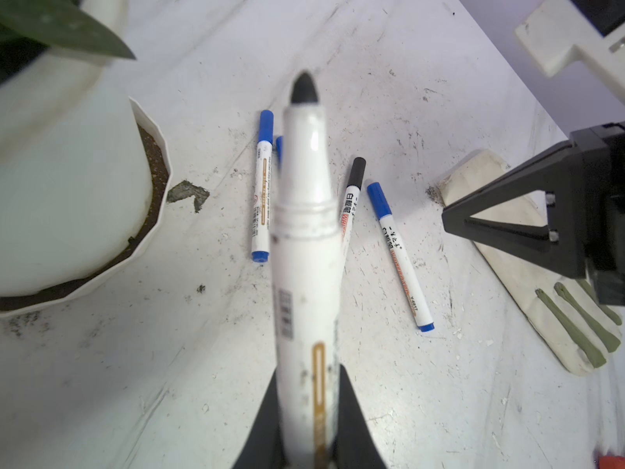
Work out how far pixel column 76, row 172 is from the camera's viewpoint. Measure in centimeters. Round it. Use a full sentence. Pixel column 76, row 172 has a depth from the camera of 10 cm.
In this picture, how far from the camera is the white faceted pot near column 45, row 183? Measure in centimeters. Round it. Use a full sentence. The depth of the white faceted pot near column 45, row 183 is 9 cm.
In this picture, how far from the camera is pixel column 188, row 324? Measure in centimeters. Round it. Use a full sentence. Pixel column 188, row 324 lies at roughly 19 cm from the camera.
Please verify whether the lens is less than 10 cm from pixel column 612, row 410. Nope.
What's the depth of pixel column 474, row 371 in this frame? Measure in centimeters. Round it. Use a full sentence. Pixel column 474, row 371 lies at roughly 24 cm from the camera.
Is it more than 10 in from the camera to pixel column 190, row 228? Nope.
